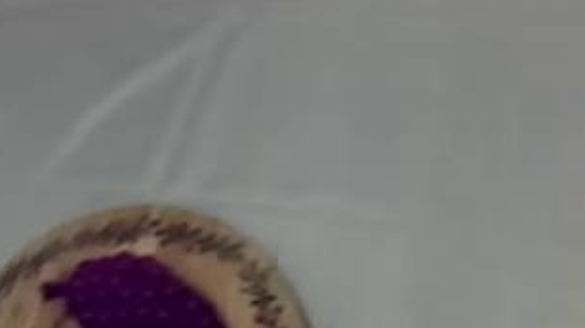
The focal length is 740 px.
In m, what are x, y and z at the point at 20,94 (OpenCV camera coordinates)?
(-0.264, -0.069, 0.682)

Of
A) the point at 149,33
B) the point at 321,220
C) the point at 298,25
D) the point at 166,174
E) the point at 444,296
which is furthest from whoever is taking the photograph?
the point at 149,33

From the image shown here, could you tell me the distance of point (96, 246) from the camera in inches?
21.49

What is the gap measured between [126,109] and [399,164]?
247 mm

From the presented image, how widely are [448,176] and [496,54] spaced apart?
0.120 m

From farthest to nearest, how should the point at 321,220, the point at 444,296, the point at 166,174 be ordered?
the point at 166,174 > the point at 321,220 > the point at 444,296

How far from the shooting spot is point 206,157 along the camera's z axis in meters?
0.578

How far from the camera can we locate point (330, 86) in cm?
58.6

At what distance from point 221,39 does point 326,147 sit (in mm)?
163

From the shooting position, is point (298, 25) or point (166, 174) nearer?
point (166, 174)

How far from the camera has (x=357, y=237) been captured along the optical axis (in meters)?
0.504

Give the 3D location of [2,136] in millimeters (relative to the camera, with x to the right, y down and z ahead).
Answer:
(-270, -28, 656)

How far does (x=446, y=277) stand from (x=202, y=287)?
0.166m

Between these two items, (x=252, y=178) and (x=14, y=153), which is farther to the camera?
(x=14, y=153)

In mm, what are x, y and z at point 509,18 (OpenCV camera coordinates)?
(177, -121, 583)

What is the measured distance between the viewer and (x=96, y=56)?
68.2cm

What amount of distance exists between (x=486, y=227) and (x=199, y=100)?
0.864ft

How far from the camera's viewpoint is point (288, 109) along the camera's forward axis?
1.918ft

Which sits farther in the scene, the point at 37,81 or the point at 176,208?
the point at 37,81

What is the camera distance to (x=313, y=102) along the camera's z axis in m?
0.582

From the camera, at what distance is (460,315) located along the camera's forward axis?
1.489 ft

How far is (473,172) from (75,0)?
1.486 feet

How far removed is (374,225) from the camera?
507mm
